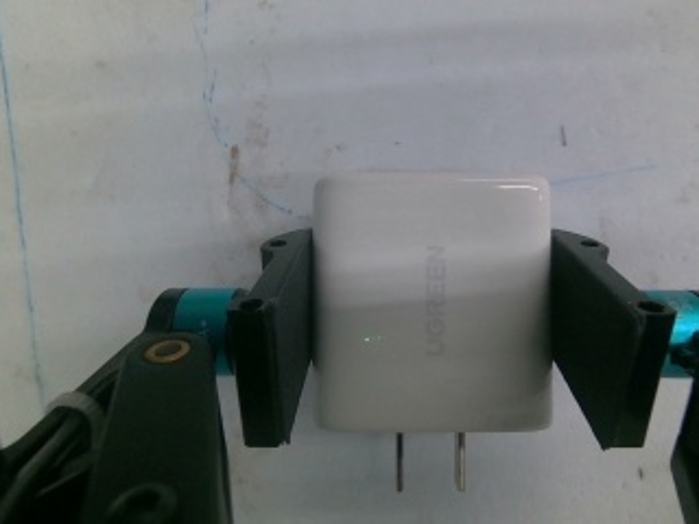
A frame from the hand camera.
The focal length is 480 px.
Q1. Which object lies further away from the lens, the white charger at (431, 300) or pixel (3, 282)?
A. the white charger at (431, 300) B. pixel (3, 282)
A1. B

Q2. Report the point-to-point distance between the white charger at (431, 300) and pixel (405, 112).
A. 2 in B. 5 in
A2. A

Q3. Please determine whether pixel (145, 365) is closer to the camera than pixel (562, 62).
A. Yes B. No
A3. A

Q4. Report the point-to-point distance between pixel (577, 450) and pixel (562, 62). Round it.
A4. 4 in.

